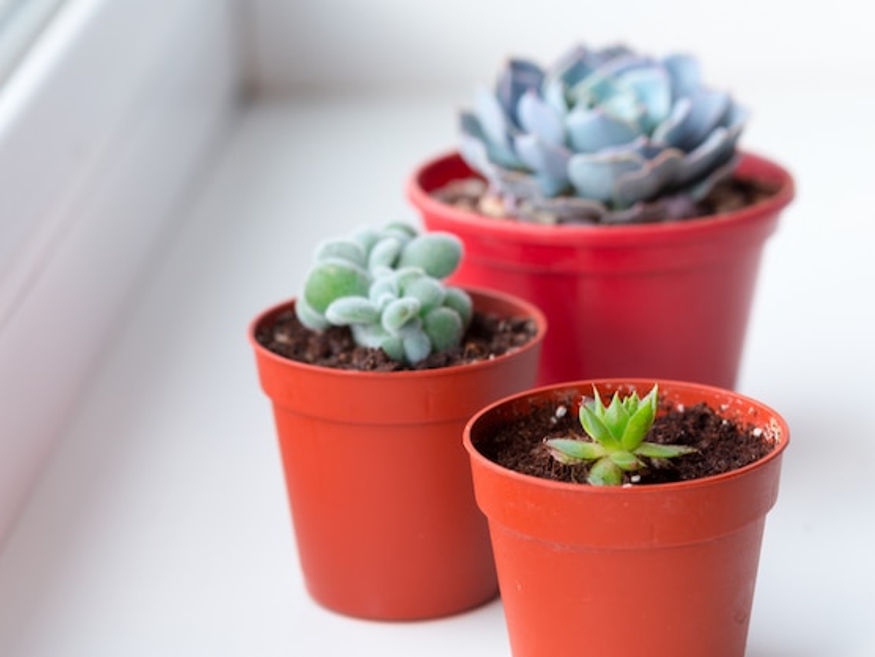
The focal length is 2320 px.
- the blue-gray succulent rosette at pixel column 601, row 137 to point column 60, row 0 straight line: 162 mm
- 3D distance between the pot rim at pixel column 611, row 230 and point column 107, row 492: 135 mm
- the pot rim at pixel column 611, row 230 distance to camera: 538 mm
